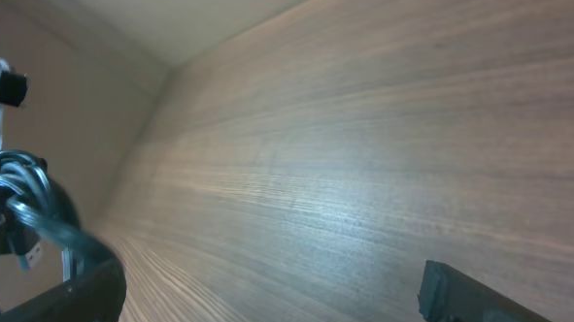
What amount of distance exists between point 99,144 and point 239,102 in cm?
52.0

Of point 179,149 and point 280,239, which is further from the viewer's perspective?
point 179,149

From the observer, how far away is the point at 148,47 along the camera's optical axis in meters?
0.896

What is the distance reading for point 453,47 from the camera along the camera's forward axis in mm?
310

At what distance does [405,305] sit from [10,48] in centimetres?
96.7

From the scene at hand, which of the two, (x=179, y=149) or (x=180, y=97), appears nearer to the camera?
(x=179, y=149)

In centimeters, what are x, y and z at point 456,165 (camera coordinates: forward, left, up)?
(25.7, -13.7, -0.4)

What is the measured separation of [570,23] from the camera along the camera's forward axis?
0.813 ft

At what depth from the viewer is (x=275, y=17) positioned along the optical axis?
0.624 meters

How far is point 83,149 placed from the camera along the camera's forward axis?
32.42 inches

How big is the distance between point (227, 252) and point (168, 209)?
0.712 feet

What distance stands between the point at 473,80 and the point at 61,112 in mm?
904

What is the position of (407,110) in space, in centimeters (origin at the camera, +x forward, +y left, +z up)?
(31.3, -11.9, 5.0)

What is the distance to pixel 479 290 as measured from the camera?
0.240 feet

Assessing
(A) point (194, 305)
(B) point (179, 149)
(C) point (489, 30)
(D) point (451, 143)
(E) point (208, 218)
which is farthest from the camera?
(B) point (179, 149)

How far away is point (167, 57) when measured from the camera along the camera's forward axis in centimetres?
91.8

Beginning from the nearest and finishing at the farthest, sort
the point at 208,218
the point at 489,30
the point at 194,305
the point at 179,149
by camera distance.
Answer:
1. the point at 489,30
2. the point at 194,305
3. the point at 208,218
4. the point at 179,149

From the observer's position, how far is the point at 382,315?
243 mm

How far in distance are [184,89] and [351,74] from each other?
55.3cm

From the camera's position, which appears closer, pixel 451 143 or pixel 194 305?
pixel 451 143

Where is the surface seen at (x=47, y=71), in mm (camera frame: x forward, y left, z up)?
(768, 604, 226)

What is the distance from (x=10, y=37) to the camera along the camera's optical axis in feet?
2.369
